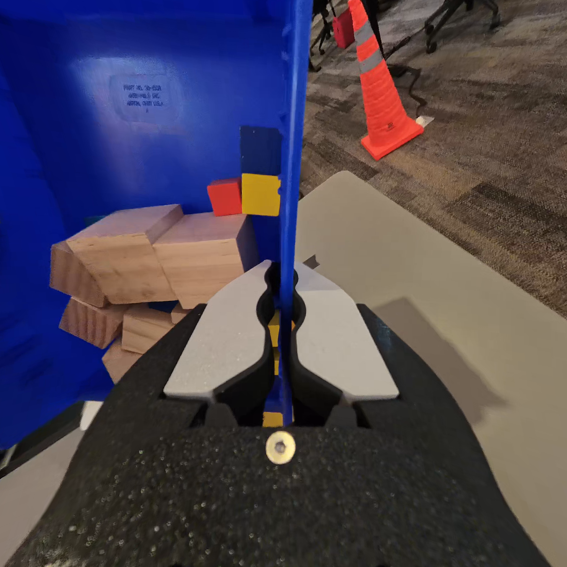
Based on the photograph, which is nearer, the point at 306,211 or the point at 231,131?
the point at 231,131

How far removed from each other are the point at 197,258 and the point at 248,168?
6.2cm

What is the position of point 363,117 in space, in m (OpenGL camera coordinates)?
(0.636, 1.321, -1.888)

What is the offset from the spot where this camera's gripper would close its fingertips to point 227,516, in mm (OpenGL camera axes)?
(-9, -50, 103)

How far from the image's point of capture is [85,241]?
14.1 centimetres

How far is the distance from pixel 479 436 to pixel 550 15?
244.5 cm

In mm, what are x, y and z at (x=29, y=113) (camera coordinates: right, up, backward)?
(-171, 114, -160)

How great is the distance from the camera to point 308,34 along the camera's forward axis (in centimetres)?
7.0

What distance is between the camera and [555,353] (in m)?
0.172

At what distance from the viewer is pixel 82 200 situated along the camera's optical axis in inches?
7.15

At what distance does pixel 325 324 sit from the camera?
0.280 ft

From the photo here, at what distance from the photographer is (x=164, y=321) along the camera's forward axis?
174mm

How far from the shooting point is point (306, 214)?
0.426 m

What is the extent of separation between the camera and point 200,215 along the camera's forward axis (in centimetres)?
16.9

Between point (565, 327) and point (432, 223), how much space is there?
1.045 m

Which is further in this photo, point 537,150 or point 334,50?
point 334,50

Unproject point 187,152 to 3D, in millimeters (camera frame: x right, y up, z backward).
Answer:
(-66, 90, -163)

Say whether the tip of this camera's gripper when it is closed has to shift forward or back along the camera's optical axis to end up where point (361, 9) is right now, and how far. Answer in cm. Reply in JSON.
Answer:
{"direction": "forward", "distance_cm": 97.0}

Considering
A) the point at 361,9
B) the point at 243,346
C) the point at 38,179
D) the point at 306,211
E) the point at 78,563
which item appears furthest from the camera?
the point at 361,9

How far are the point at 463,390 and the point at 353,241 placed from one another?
0.210 m

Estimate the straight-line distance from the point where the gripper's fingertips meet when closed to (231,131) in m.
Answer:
0.096

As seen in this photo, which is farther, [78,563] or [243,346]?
[243,346]

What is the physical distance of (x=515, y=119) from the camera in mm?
1121

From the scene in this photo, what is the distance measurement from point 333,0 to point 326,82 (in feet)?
11.039

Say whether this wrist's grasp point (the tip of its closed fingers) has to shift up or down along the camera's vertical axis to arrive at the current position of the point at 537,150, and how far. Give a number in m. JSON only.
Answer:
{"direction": "up", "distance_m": 0.541}

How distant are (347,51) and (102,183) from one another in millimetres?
4047

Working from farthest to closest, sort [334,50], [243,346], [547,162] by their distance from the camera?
[334,50]
[547,162]
[243,346]
